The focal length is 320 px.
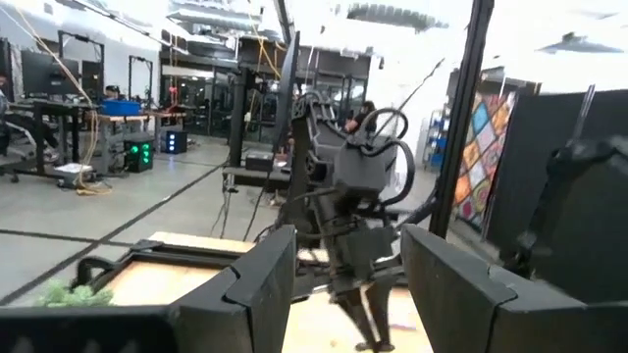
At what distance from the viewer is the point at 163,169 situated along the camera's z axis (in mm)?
5063

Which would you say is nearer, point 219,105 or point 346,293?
point 346,293

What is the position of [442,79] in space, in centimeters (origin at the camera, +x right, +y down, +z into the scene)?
(201.6, -160.1, 507.9)

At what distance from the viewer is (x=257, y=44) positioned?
555.9 centimetres

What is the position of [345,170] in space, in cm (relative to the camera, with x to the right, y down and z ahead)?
(3.3, -1.1, 35.5)

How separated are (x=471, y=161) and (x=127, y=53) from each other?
5340mm

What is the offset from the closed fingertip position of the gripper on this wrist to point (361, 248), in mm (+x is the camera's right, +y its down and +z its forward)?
(40, 57, 243)

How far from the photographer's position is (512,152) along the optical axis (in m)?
3.262

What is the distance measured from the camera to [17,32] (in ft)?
14.061

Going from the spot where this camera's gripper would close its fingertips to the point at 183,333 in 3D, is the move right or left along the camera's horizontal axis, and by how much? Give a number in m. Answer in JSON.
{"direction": "left", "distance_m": 0.025}

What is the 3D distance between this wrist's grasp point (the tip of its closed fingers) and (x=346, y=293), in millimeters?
275

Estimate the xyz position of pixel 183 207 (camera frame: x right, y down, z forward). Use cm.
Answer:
(-148.2, 30.9, 351.9)

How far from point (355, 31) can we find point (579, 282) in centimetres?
440.7

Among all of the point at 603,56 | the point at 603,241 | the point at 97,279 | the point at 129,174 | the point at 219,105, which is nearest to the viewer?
the point at 97,279

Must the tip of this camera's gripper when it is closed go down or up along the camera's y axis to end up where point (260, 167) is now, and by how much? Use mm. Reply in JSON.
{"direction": "up", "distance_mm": 68}

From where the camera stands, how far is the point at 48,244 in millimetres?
2401

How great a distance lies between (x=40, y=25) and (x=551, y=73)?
6.918 m

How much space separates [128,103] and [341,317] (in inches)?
192.07

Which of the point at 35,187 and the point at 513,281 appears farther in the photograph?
the point at 35,187

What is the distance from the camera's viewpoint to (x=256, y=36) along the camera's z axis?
5.297 m

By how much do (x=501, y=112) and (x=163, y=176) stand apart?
4499 mm

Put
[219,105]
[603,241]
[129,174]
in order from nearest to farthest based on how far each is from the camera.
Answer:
[603,241] < [129,174] < [219,105]

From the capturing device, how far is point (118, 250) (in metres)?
2.460

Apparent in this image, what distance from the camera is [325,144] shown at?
0.470m

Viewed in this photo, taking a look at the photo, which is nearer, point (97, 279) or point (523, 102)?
point (97, 279)

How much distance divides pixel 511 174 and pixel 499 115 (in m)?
0.716

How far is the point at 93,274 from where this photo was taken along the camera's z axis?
2.216 feet
